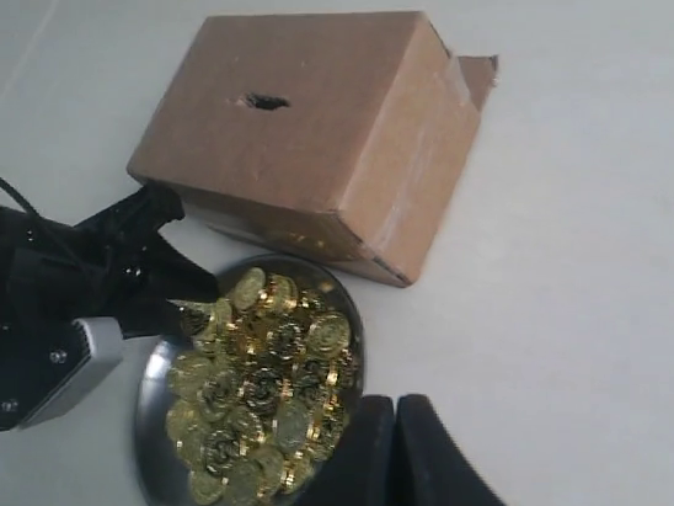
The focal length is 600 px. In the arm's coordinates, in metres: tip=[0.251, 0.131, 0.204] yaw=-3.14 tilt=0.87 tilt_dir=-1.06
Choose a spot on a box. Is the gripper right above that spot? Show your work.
Box: at (313, 134)
Spot straight below the gripper: (610, 486)
Gap right in the image: about -0.129 m
Gap up in the image: about 0.192 m
Image right, in the arm's axes = (cos(yaw), sin(yaw)) = (cos(-3.14), sin(-3.14)) = (-1.000, -0.002)
Image up, in the arm's axes = (-sin(yaw), cos(yaw)) = (0.002, -1.000)
Move = gap right * image right + gap up * image up = -0.129 * (-1.000, -0.002) + 0.192 * (0.002, -1.000) = (0.129, -0.192) m
Goal = tip + move = (0.251, 0.131) + (0.129, -0.192) = (0.380, -0.061) m
Length of the move = sqrt(0.129^2 + (-0.192)^2) = 0.231 m
Lined up (within 0.02 m)? 0.231 >= 0.02, so no
